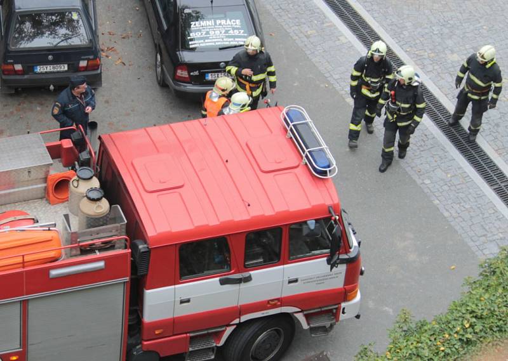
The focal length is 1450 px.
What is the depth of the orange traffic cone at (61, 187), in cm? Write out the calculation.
Edge pixels: (60, 172), (60, 203)
Physical size ≈ 30.7 cm
Apparent size = 203 − 172 = 31 px
Depth = focal length × physical size / apparent size = 1450 × 30.7 / 31 = 1436.0 cm
